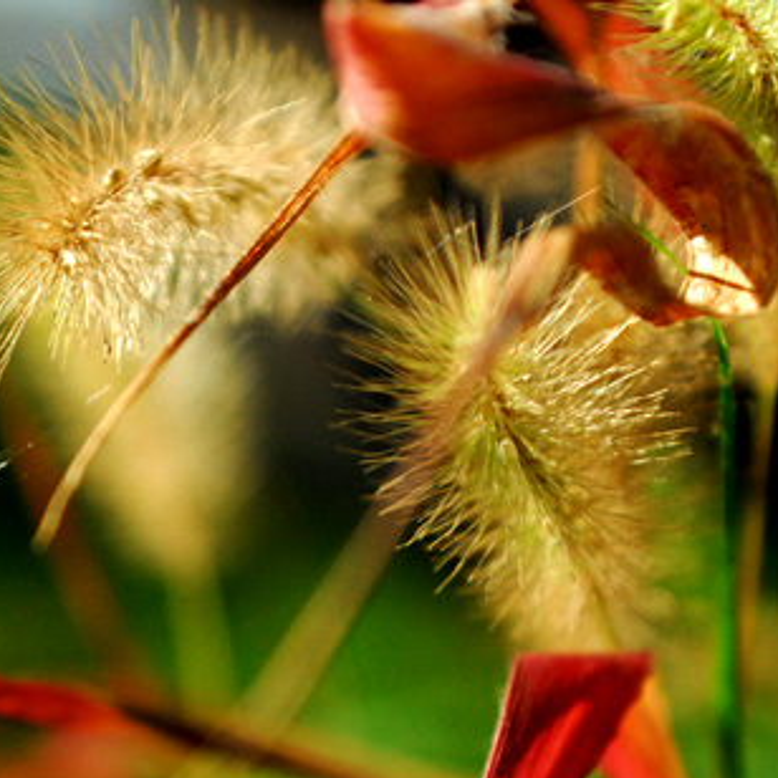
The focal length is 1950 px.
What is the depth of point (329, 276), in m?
0.123
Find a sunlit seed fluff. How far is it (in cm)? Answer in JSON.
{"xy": [150, 193], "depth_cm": 10.7}
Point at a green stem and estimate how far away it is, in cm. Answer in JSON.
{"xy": [731, 610], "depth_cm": 11.3}
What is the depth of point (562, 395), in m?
0.102
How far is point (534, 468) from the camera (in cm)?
10.3
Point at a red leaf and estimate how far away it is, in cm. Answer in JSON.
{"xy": [536, 769], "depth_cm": 9.6}
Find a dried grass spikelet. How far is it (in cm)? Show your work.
Location: (531, 438)
Edge pixels: (430, 226), (622, 635)
Size in the image = √((622 − 430)² + (635 − 226)²) = 452 px
Physical size ≈ 2.5 cm
Distance from the camera = focal length × physical size ÷ size in the image = 1950 × 2.5 ÷ 452 = 10.8 cm
